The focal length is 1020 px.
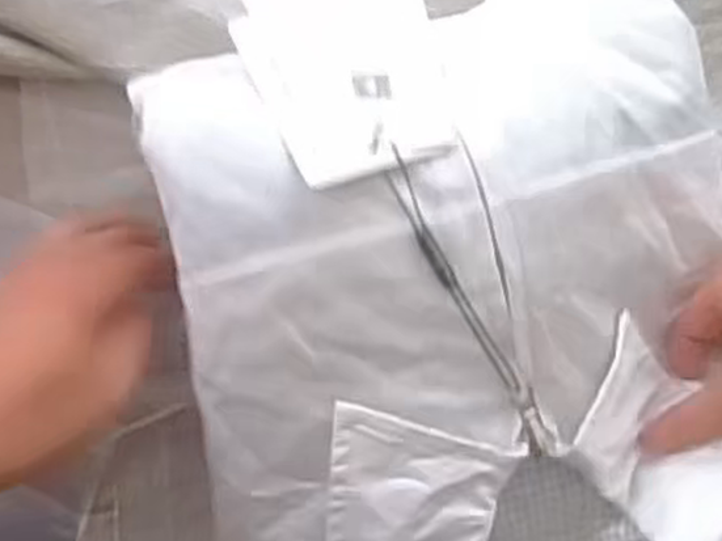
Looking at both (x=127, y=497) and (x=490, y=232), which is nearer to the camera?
(x=490, y=232)

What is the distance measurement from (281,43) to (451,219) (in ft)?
0.368

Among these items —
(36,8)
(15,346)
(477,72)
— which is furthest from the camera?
(36,8)

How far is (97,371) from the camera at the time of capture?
424 millimetres

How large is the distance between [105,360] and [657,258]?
0.826ft

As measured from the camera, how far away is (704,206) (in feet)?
1.570

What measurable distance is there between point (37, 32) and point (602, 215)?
294 mm

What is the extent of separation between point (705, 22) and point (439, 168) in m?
0.240

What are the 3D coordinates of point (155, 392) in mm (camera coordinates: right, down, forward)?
(-108, 64, 543)

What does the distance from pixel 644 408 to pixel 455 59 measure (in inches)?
7.39

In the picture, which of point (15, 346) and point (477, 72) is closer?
point (15, 346)

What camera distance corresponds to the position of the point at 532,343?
17.98 inches

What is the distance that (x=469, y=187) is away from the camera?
1.423 feet

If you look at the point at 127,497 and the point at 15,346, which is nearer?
the point at 15,346

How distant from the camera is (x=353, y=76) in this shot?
17.58 inches

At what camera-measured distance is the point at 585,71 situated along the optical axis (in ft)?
1.514

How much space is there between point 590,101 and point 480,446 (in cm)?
16.1

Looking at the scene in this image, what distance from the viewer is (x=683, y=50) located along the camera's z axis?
18.57 inches

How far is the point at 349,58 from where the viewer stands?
17.83 inches

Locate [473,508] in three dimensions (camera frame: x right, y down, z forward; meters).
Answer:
(0.050, 0.105, 0.457)

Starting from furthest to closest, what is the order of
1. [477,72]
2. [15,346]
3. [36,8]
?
1. [36,8]
2. [477,72]
3. [15,346]

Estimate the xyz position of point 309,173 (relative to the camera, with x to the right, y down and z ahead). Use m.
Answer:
(-0.021, -0.040, 0.419)

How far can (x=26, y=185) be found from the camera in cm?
55.1
